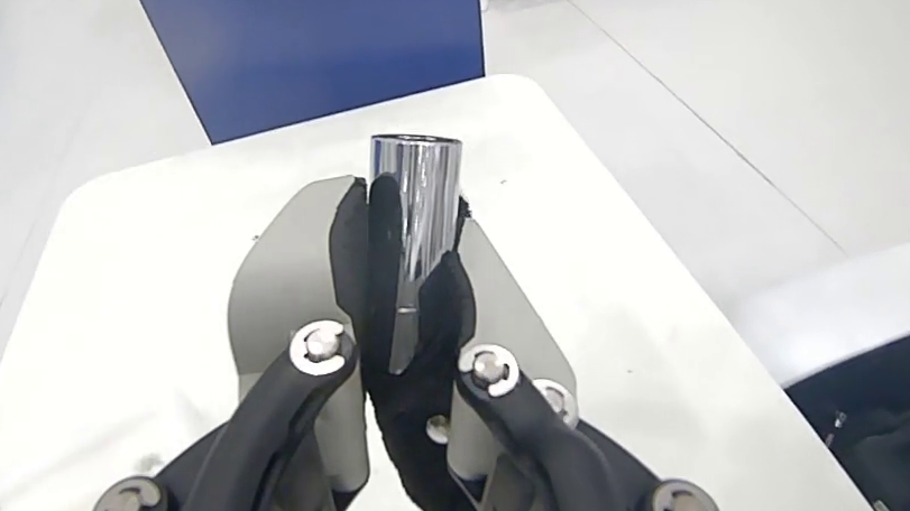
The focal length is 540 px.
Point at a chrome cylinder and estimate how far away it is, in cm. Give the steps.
Location: (415, 169)
Edge pixels: (406, 366), (416, 135)
Span in pixels = √((416 − 406)² + (366 − 135)²) = 231 px
Real span ≈ 4.8 cm
Distance from the camera = focal length × real span ÷ span in pixels = 540 × 4.8 ÷ 231 = 11.2 cm
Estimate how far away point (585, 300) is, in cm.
43.0
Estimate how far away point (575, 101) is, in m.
1.730
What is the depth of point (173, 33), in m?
0.664
